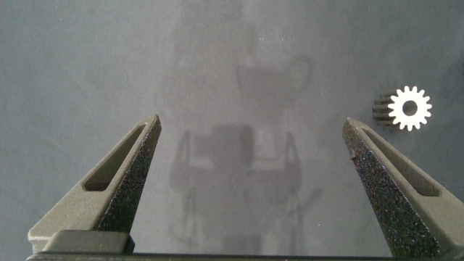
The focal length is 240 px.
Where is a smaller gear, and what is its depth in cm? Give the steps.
Position in the image: (402, 109)
Opposite edges: (402, 91), (402, 129)
Apparent span = 129 - 91 = 38 px
True span ≈ 3.6 cm
Distance from the camera = focal length × true span / apparent span = 240 × 3.6 / 38 = 22.7 cm
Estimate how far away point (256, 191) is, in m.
0.247
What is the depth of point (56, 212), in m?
0.068
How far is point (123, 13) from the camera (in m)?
0.239
